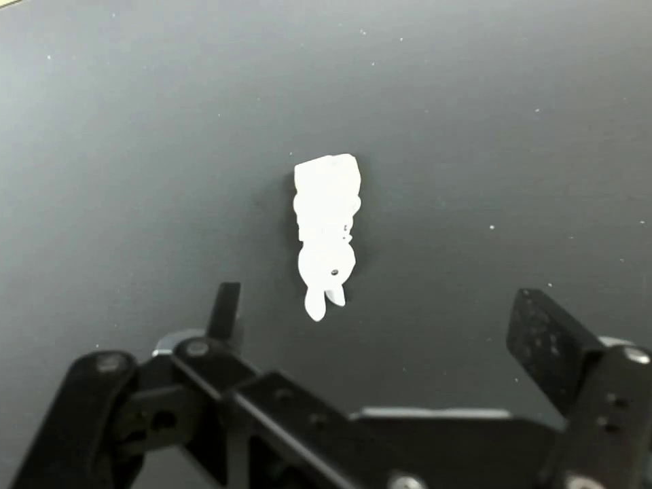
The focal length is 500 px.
the spot at pixel (197,66) z-depth (inches): 11.0
distance from camera to the spot at pixel (386,67) (inches): 11.7
the spot at pixel (345,145)/the spot at pixel (624,265) closer to camera: spot at pixel (345,145)
